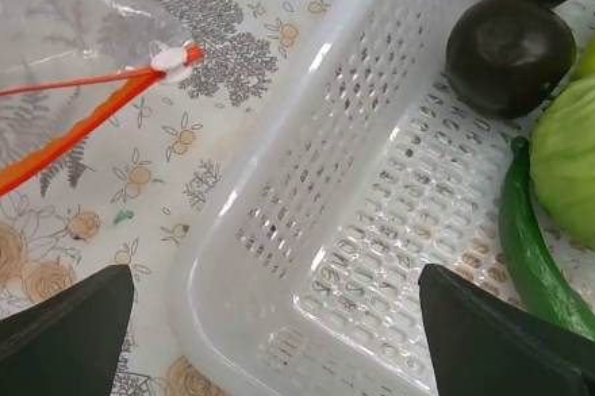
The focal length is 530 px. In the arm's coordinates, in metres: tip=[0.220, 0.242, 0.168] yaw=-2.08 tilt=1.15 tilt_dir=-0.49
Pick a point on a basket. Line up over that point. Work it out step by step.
Basket: pixel (364, 180)
Where the gripper would land: (291, 320)
Offset right in the picture ≈ 0.044 m
Offset up in the picture ≈ 0.079 m
Picture right, in the arm's axes = (cos(yaw), sin(yaw)) = (cos(-2.08), sin(-2.08)) = (-0.487, -0.873)
Picture up, in the arm's axes = (-sin(yaw), cos(yaw)) = (0.873, -0.487)
Move = offset right · picture right + offset up · picture up = 0.044 · (-0.487, -0.873) + 0.079 · (0.873, -0.487) = (0.048, -0.077) m
Target = tip + move = (0.220, 0.242) + (0.048, -0.077) = (0.268, 0.165) m
Length of the move = √(0.048² + (-0.077)²) = 0.091 m
Lined up before the move (within 0.02 m)? 0.091 ≥ 0.02, so no
